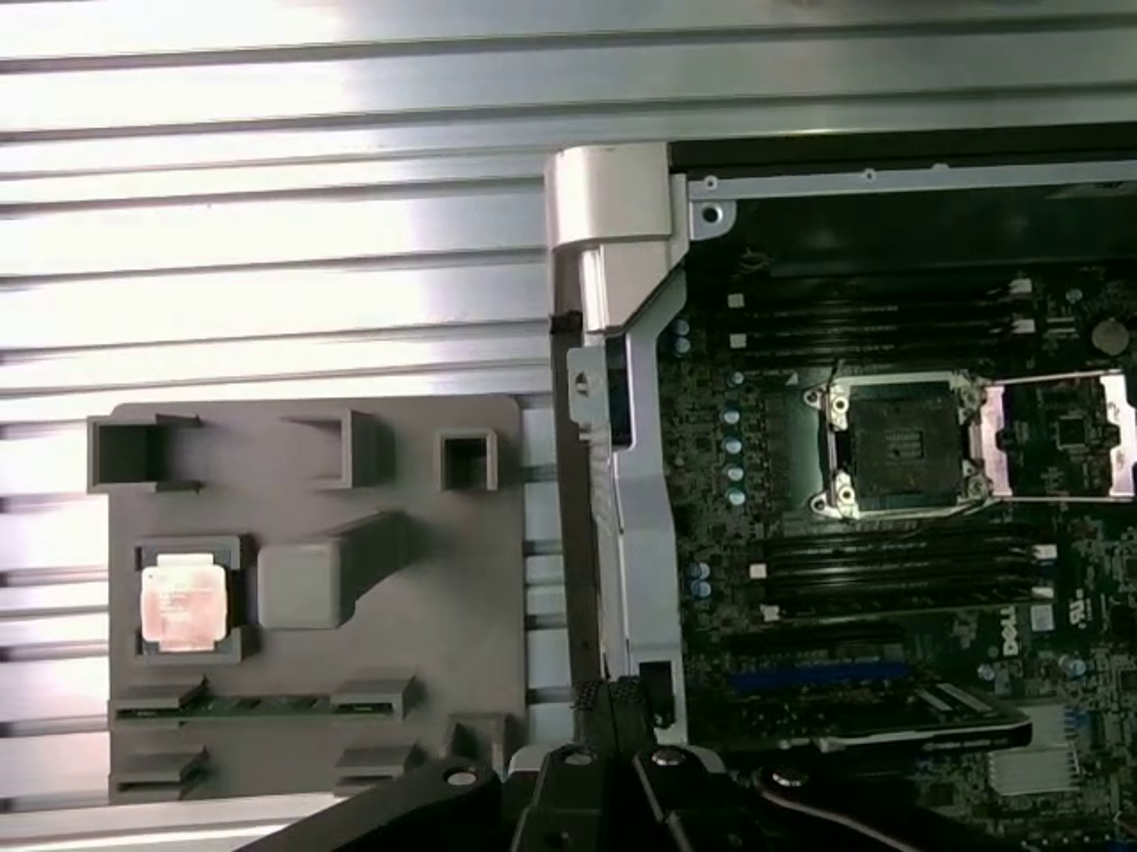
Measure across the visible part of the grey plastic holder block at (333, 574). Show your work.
Actual span ≈ 3.0 cm
Edge pixels: (322, 535), (346, 620)
Apparent span = √((346 - 322)² + (620 - 535)²) = 88 px
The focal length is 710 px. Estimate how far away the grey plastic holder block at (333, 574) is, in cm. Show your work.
Depth = focal length · actual span / apparent span = 710 · 3.0 / 88 = 24.2 cm
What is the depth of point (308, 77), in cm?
38.2
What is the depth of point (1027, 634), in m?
0.36
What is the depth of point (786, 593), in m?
0.36
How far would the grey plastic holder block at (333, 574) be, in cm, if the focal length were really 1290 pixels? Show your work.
Depth = focal length · actual span / apparent span = 1290 · 3.0 / 88 = 44.0 cm
